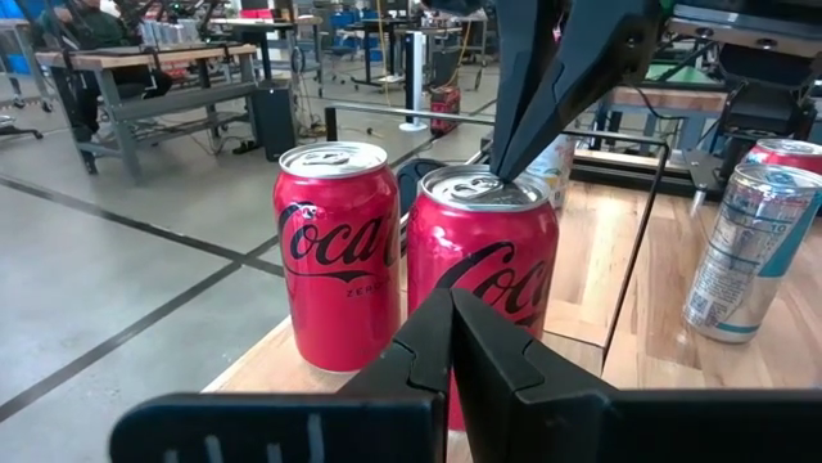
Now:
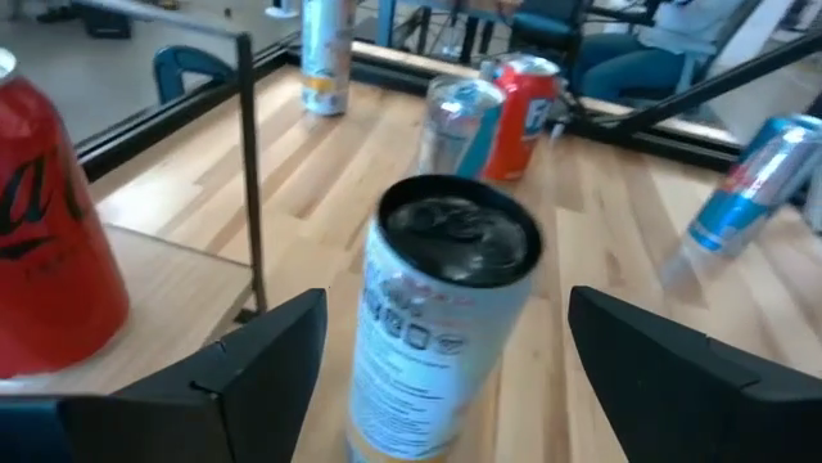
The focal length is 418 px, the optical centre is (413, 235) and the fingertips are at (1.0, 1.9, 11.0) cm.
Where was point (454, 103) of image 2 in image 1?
[771, 187]
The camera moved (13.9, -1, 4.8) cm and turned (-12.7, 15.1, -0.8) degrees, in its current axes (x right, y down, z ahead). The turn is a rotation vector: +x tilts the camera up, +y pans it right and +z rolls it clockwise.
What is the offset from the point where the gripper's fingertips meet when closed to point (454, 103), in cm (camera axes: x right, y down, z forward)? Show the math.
In image 1: (771, 187)
Lens distortion: small
Without the rotation = (771, 187) rotated by (12.7, -15.1, 0.8) degrees = (624, 109)
Shift in x = 624 − 454 = 170 px
Pixels from centre = 624 − 413 = 211 px
Depth = (focal length × move right − pixels from centre × move ahead) ÷ shift = (418 × 13.9 − 211 × 4.8) ÷ 170 = (5810.2 − 1012.8) ÷ 170 = 4797.4 ÷ 170 = 28.2 cm
Right of the camera = (x − centre x) × depth ÷ focal length = (454 − 413) × 28.2 ÷ 418 = 2.8 cm
Down from the camera = (y − centre y) × depth ÷ focal length = (103 − 235) × 28.2 ÷ 418 = -8.9 cm
From the fingertips = (right, down, depth) − fingertips = (2.8, -8.9, 28.2) − (1.0, 1.9, 11.0) = (1.8, -10.8, 17.2) cm
Between the fingers? no
